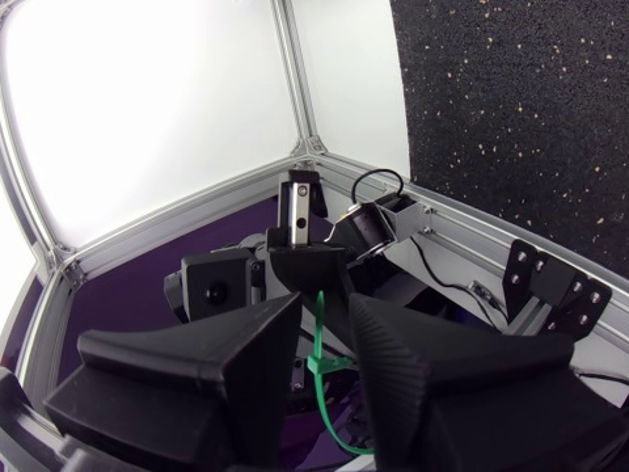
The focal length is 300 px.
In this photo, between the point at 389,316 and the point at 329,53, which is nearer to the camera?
the point at 389,316

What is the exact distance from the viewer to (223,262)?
19.0cm

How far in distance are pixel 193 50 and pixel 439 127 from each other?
1.884 ft

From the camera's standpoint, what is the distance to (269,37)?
628 millimetres

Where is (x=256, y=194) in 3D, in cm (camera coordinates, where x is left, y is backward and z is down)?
(15.0, -74.8, -10.5)

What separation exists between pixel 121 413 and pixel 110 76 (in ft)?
2.429

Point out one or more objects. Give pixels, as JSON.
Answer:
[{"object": "tie", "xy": [320, 348]}]

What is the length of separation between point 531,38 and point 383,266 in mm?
1276

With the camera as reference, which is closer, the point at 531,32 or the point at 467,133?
the point at 531,32

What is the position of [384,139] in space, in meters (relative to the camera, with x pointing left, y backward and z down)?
(-0.132, -0.533, -0.182)

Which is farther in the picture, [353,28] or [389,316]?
[353,28]

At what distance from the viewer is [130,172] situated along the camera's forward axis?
604mm

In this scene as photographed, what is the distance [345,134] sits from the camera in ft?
2.113

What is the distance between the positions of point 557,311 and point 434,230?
0.247 metres

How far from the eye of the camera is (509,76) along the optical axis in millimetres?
254

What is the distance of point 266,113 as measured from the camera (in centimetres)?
71.7

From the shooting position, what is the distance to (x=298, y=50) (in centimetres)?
63.7

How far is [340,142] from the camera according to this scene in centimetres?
67.8
